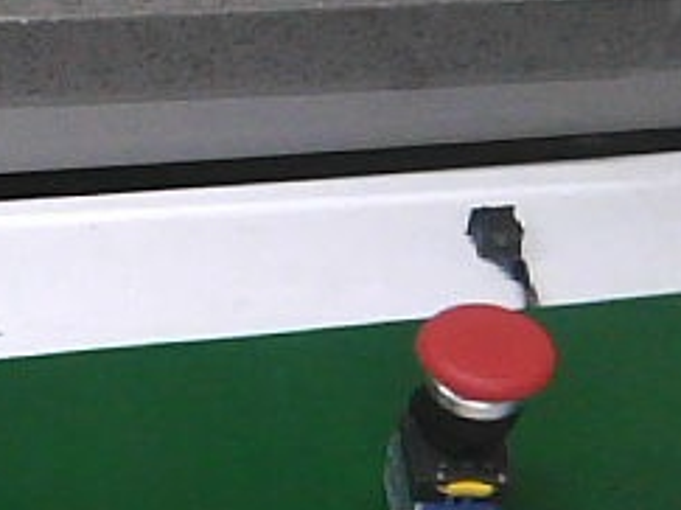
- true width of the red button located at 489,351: 36mm
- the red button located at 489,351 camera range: 375mm
